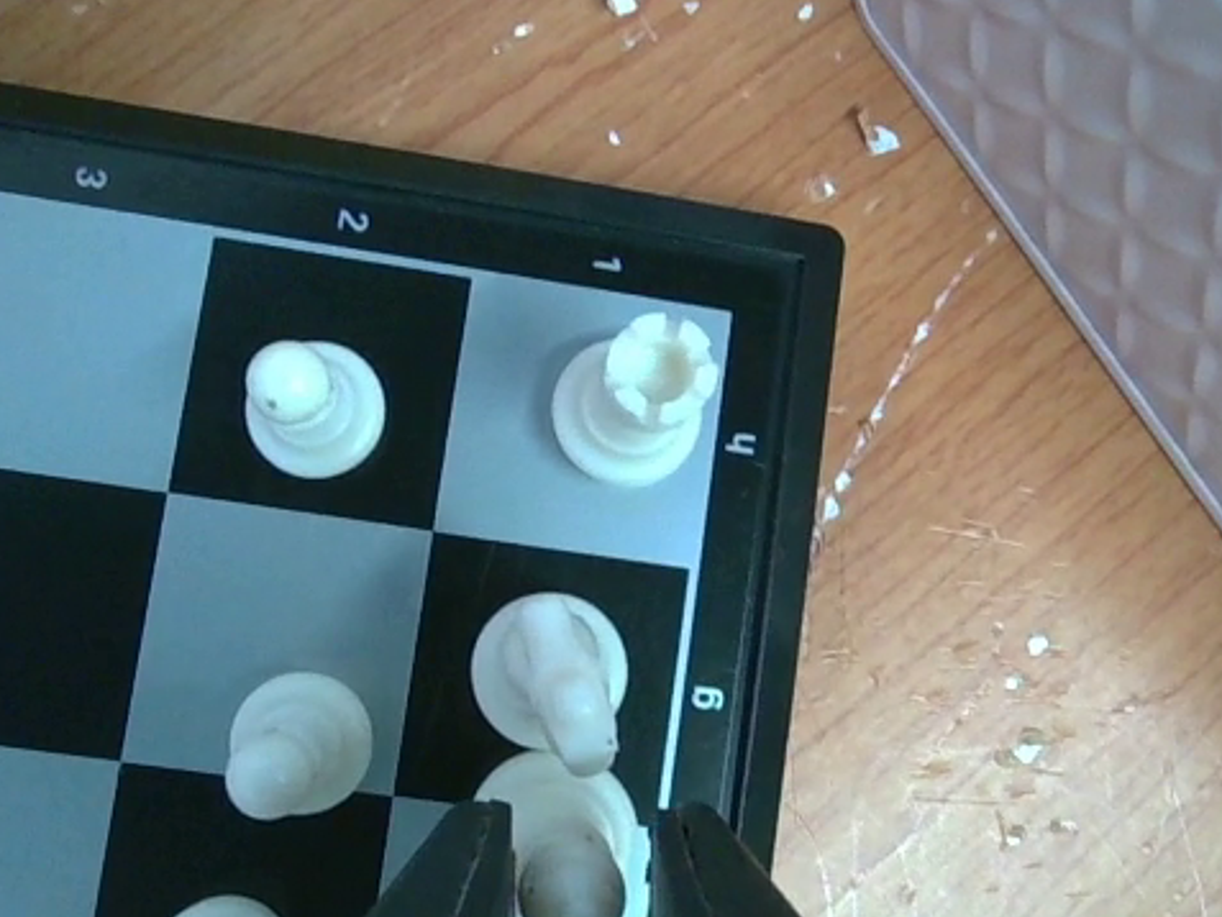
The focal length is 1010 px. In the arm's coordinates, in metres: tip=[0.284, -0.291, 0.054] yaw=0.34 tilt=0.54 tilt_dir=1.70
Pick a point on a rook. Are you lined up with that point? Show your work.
Rook: at (634, 398)
Going straight down, the gripper lands at: (585, 869)
Error right in the picture ≈ 0.004 m
Error up in the picture ≈ 0.044 m
Picture right, in the arm's axes = (cos(yaw), sin(yaw)) = (cos(0.34), sin(0.34)) = (0.943, 0.333)
Picture up, in the arm's axes = (-sin(yaw), cos(yaw)) = (-0.333, 0.943)
Move = error right × picture right + error up × picture up = 0.004 × (0.943, 0.333) + 0.044 × (-0.333, 0.943) = (-0.011, 0.043) m
New position = tip + move = (0.284, -0.291) + (-0.011, 0.043) = (0.273, -0.248) m
Length of the move = √((-0.011)² + 0.043²) = 0.044 m
Lined up (within 0.02 m)? 0.044 ≥ 0.02, so no
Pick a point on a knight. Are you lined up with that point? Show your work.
Knight: at (554, 674)
Going straight down, the gripper lands at: (585, 869)
Error right in the picture ≈ -0.003 m
Error up in the picture ≈ 0.018 m
Picture right, in the arm's axes = (cos(yaw), sin(yaw)) = (cos(0.34), sin(0.34)) = (0.943, 0.333)
Picture up, in the arm's axes = (-sin(yaw), cos(yaw)) = (-0.333, 0.943)
Move = error right × picture right + error up × picture up = -0.003 × (0.943, 0.333) + 0.018 × (-0.333, 0.943) = (-0.009, 0.016) m
New position = tip + move = (0.284, -0.291) + (-0.009, 0.016) = (0.275, -0.275) m
Length of the move = √((-0.009)² + 0.016²) = 0.018 m
Lined up (within 0.02 m)? 0.018 < 0.02, so yes
